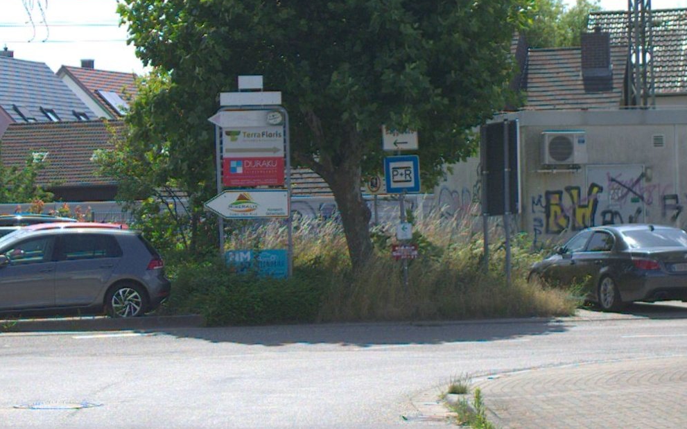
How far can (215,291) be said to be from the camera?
37.1 m

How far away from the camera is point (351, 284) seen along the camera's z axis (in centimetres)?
3742

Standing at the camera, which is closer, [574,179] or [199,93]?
[199,93]

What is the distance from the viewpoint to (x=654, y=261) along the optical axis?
38.5 m

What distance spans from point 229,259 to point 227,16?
19.5 feet

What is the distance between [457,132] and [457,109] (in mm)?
534

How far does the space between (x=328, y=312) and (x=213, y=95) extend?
4918 millimetres

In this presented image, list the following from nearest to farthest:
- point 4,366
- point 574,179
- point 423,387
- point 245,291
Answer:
1. point 423,387
2. point 4,366
3. point 245,291
4. point 574,179

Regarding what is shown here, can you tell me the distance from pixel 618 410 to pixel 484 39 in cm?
1927

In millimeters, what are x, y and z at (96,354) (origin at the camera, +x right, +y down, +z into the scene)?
(-3169, 1776, 30287)

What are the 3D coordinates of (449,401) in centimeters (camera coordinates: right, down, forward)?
(98, 172, 2200)

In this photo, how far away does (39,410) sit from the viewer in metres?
20.2

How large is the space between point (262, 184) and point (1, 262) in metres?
7.84

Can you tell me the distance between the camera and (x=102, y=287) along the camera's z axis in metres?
36.1

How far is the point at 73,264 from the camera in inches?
1418

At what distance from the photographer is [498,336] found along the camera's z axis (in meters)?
33.7

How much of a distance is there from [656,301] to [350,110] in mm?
6360

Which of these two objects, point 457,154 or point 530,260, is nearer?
point 530,260

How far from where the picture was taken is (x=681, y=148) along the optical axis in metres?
46.4

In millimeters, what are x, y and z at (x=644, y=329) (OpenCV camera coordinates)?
(4314, 1647, 34312)

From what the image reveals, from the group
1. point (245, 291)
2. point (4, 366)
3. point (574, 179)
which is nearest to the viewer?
point (4, 366)

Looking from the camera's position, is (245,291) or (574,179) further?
(574,179)

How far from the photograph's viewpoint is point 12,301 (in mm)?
35808
